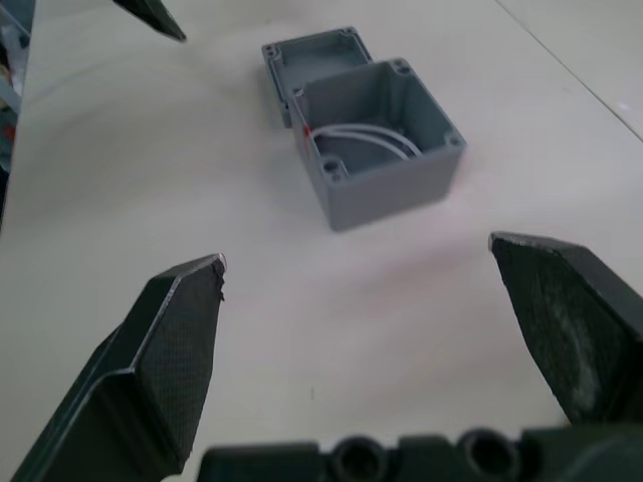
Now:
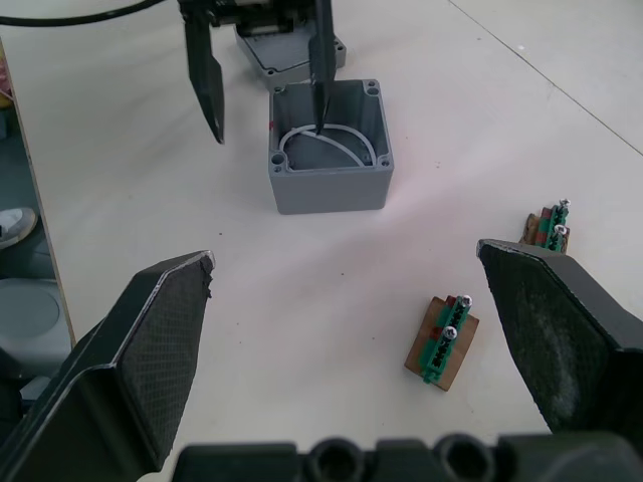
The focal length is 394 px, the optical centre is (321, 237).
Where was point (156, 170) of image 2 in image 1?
[113, 199]
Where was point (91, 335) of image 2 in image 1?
on the gripper
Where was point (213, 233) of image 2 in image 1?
hidden
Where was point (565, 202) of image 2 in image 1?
out of view
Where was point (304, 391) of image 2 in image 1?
out of view
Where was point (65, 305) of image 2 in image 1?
out of view
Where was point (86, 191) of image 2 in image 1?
[30, 211]
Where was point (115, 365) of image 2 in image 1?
on the gripper
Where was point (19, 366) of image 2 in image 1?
out of view
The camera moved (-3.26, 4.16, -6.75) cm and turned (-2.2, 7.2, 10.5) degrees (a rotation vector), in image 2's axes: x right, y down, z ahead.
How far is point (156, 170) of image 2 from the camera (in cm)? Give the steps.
Match in image 1: (113, 199)
Lens distortion: small
With the camera's turn undone = (113, 199) rotated by (2.2, -7.2, -10.5) degrees = (39, 227)
Disparity in x = 39 - 156 = -117 px
Pixels from centre = 39 - 321 = -282 px
Depth = (focal length · move right - pixels from centre · move ahead) / disparity = (394 · (-3.26) - (-282) · (-6.75)) / (-117) = (-1284.44 - 1903.5) / (-117) = -3187.94 / (-117) = 27.2 cm
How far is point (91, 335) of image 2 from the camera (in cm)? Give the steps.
Match in image 1: it moves with the camera, so can't triangulate
Depth by eye ≈ 6.5 cm
